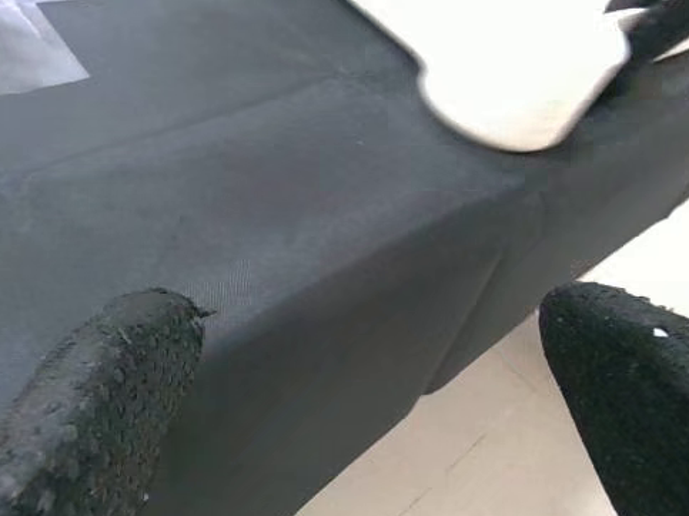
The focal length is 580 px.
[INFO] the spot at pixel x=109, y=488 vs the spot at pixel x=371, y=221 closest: The spot at pixel x=109, y=488.
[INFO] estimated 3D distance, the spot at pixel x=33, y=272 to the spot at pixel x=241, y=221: 7 centimeters.
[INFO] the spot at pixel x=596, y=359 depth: 8 centimeters.
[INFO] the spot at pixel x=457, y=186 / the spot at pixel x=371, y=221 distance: 5 centimeters.
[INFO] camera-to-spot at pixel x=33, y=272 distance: 17 centimeters.
